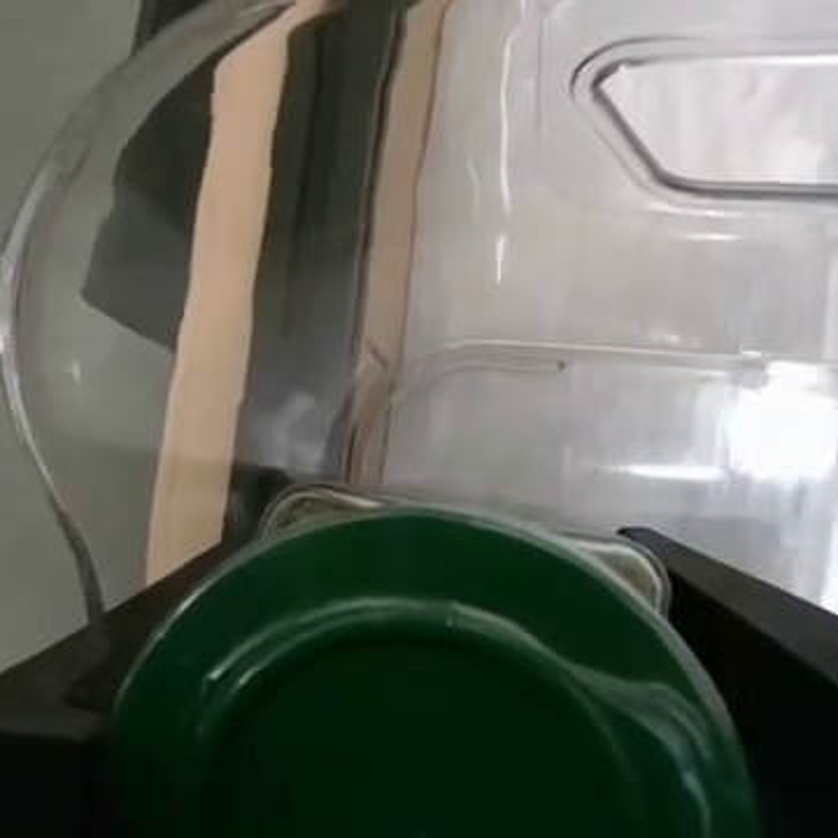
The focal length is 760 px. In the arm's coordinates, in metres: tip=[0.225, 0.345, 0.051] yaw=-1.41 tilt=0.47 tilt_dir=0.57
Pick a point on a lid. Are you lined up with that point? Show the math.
Lid: at (413, 678)
Spot straight below the gripper: (446, 557)
Offset right in the picture ≈ 0.004 m
Offset up in the picture ≈ -0.005 m
Picture right, in the arm's axes = (cos(yaw), sin(yaw)) = (cos(-1.41), sin(-1.41)) = (0.160, -0.987)
Picture up, in the arm's axes = (-sin(yaw), cos(yaw)) = (0.987, 0.160)
Move = offset right · picture right + offset up · picture up = 0.004 · (0.160, -0.987) + (-0.005) · (0.987, 0.160) = (-0.004, -0.005) m
New position = tip + move = (0.225, 0.345) + (-0.004, -0.005) = (0.221, 0.340) m
Distance to move = √((-0.004)² + (-0.005)²) = 0.006 m
Lined up (within 0.02 m)? 0.006 < 0.02, so yes
